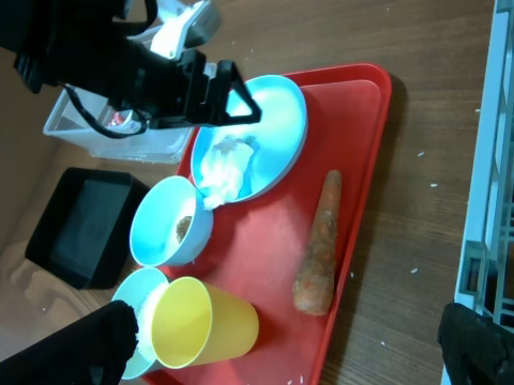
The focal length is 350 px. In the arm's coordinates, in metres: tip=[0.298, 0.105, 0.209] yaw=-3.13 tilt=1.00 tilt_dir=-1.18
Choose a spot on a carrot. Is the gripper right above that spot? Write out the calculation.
Carrot: at (314, 282)
Spot straight below the gripper: (432, 350)
Gap right in the image ~ -0.082 m
Gap up in the image ~ 0.054 m
Image right, in the arm's axes = (cos(yaw), sin(yaw)) = (cos(-3.13), sin(-3.13)) = (-1.000, -0.012)
Image up, in the arm's axes = (-sin(yaw), cos(yaw)) = (0.012, -1.000)
Move = gap right * image right + gap up * image up = -0.082 * (-1.000, -0.012) + 0.054 * (0.012, -1.000) = (0.083, -0.053) m
Target = tip + move = (0.298, 0.105) + (0.083, -0.053) = (0.381, 0.052) m
Distance to move = sqrt(0.083**2 + (-0.053)**2) = 0.098 m
Lined up (within 0.02 m)? 0.098 >= 0.02, so no
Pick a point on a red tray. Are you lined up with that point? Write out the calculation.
Red tray: at (250, 258)
Spot straight below the gripper: (432, 350)
Gap right in the image ~ -0.179 m
Gap up in the image ~ 0.099 m
Image right, in the arm's axes = (cos(yaw), sin(yaw)) = (cos(-3.13), sin(-3.13)) = (-1.000, -0.012)
Image up, in the arm's axes = (-sin(yaw), cos(yaw)) = (0.012, -1.000)
Move = gap right * image right + gap up * image up = -0.179 * (-1.000, -0.012) + 0.099 * (0.012, -1.000) = (0.180, -0.097) m
Target = tip + move = (0.298, 0.105) + (0.180, -0.097) = (0.478, 0.008) m
Distance to move = sqrt(0.180**2 + (-0.097)**2) = 0.204 m
Lined up (within 0.02 m)? 0.204 >= 0.02, so no
